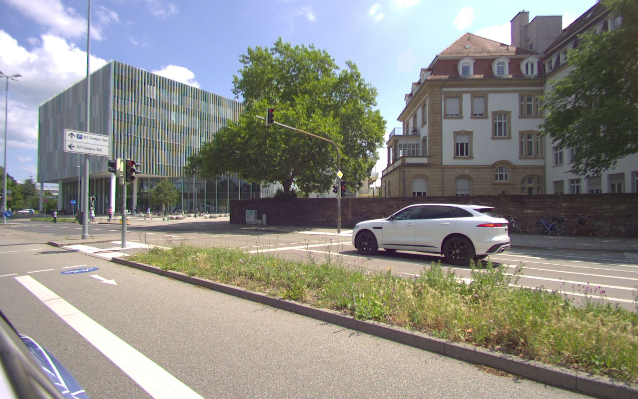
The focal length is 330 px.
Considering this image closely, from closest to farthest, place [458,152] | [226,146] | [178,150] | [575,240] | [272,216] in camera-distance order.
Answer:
[575,240] < [226,146] < [272,216] < [458,152] < [178,150]

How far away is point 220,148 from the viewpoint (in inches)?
1023

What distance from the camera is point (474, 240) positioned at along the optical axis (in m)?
8.50

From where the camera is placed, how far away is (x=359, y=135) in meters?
26.6

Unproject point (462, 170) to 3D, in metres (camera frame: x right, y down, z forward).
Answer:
(16.01, -2.95, 35.89)

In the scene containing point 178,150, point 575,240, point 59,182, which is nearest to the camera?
point 575,240

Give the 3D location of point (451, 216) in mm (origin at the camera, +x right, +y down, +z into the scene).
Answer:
(3736, 477, 9029)

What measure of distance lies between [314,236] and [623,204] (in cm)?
1628

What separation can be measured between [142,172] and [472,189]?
193 feet

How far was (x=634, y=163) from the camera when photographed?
2489cm

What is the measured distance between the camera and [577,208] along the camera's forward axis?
59.5 ft

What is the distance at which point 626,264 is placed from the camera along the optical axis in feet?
31.0

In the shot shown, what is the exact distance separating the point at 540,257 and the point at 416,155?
108 ft

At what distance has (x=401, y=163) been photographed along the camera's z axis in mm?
36329

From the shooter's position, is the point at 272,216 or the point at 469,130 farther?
the point at 469,130

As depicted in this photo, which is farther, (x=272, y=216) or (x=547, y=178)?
(x=547, y=178)

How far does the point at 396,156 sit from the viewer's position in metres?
41.6

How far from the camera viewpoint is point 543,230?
18.5 m

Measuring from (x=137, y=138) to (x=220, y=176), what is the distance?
47.5m

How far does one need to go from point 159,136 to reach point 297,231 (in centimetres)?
5539

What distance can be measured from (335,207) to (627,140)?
1719 cm

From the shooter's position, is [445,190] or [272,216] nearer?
[272,216]

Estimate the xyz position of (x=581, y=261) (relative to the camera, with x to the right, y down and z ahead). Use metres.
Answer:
(8.04, 1.84, 9.97)
